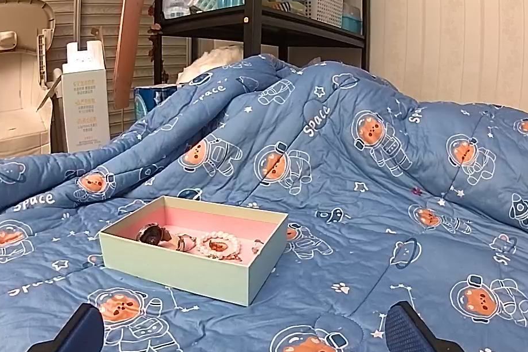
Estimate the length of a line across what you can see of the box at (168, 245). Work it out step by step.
Actual span ~ 21.5 cm
Endpoints: (99, 235), (277, 261)
Span in pixels = sqrt((277 - 99)**2 + (261 - 235)**2) = 180 px
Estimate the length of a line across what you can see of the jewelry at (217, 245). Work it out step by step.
Actual span ~ 5.8 cm
Endpoints: (196, 245), (239, 245)
Span in pixels = 239 - 196 = 43 px
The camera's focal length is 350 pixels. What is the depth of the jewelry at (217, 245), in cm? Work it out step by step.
Depth = focal length * actual span / span in pixels = 350 * 5.8 / 43 = 47.2 cm
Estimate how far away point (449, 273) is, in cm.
38.7
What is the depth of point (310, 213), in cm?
58.2
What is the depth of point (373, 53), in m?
1.414
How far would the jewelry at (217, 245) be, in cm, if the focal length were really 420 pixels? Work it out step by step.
Depth = focal length * actual span / span in pixels = 420 * 5.8 / 43 = 56.7 cm
